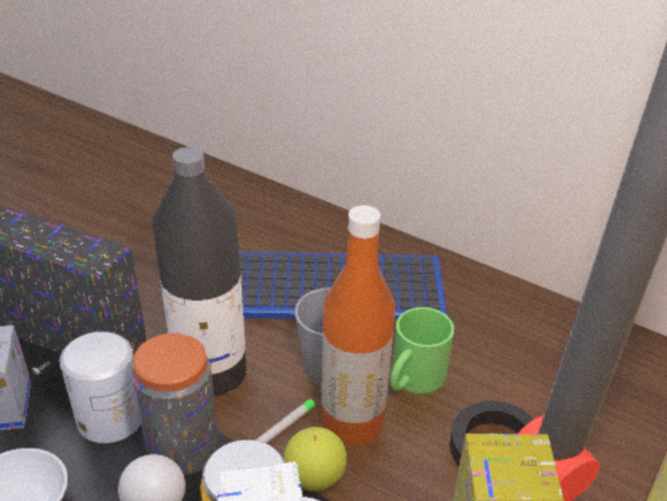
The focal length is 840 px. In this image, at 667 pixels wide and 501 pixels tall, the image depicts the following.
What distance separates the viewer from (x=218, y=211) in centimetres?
89.1

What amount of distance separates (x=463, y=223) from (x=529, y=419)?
35.1 centimetres

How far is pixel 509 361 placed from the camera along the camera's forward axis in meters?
1.082

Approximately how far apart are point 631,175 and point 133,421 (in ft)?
2.044

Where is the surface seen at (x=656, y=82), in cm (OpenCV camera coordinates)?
(22.1, -11.5, 56.8)

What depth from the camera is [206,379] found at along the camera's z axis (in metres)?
0.870

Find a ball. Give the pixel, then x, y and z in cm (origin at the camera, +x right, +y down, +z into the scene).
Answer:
[152,488], at (-18.1, 23.8, 84.9)

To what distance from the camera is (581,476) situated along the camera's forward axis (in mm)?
782

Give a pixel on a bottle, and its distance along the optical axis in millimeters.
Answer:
(201, 267), 904 millimeters

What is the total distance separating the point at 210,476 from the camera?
79.6cm

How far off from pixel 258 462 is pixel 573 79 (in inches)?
23.15

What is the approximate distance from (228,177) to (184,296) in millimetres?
504

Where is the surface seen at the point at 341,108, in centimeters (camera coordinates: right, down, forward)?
(1.3, -20.6, 124.5)

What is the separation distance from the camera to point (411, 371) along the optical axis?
3.337ft

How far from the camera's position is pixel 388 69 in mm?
1164

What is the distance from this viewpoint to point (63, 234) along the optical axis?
1.015 m
